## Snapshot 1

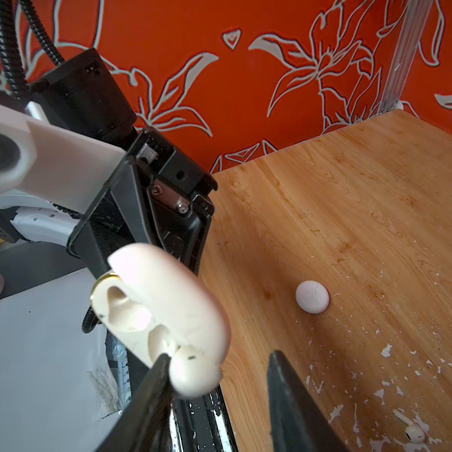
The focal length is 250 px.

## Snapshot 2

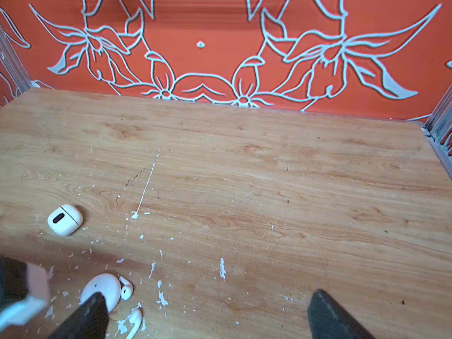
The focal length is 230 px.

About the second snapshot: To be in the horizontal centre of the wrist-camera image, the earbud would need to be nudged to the right.
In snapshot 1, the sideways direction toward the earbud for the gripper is right.
